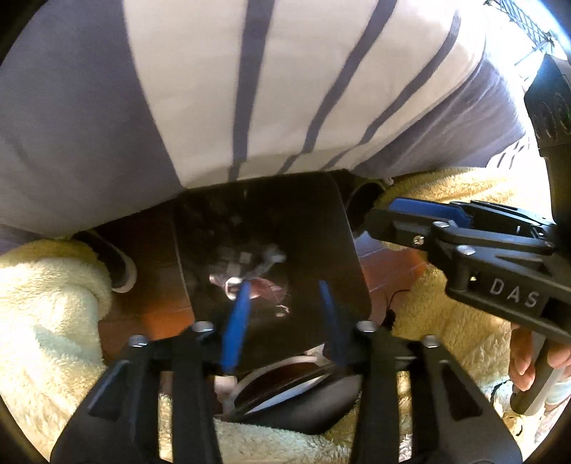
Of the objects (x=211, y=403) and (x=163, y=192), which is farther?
(x=163, y=192)

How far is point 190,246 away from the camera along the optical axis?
0.639 feet

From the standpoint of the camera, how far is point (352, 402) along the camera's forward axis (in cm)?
20.5

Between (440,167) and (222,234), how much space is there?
344mm

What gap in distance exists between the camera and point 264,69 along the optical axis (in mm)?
78

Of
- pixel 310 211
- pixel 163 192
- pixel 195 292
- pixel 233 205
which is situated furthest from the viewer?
pixel 310 211

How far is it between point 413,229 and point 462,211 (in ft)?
0.17

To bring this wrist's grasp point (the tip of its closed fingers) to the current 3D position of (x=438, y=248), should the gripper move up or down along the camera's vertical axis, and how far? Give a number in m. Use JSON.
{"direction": "up", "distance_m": 0.027}

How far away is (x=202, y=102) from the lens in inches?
3.41

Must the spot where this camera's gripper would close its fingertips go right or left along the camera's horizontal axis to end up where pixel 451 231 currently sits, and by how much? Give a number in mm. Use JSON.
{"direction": "right", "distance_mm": 70}

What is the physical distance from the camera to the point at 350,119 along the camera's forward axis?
134mm

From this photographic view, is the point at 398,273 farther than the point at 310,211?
Yes

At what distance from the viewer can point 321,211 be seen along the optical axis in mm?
245

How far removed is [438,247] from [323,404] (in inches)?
9.29

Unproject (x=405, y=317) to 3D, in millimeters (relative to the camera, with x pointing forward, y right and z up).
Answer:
(227, 148, -108)

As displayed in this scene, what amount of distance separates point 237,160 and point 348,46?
0.11 metres

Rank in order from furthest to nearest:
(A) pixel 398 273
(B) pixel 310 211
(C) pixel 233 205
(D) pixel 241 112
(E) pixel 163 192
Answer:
(A) pixel 398 273 → (B) pixel 310 211 → (C) pixel 233 205 → (E) pixel 163 192 → (D) pixel 241 112

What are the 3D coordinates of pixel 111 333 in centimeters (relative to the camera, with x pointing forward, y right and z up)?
(31.5, -36.8, -21.8)

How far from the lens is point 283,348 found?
0.20 meters

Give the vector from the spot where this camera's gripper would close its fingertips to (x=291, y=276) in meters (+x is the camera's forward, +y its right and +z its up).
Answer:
(0.092, 0.006, -0.012)

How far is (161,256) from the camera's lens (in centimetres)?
38.2

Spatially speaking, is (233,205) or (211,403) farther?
(233,205)

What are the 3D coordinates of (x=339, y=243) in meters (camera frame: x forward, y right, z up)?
(0.246, 0.061, -0.015)

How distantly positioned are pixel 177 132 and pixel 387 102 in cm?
13.3

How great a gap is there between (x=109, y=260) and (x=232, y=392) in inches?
12.54

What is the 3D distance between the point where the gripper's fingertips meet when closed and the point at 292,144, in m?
0.10

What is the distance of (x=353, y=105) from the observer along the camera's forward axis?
0.12m
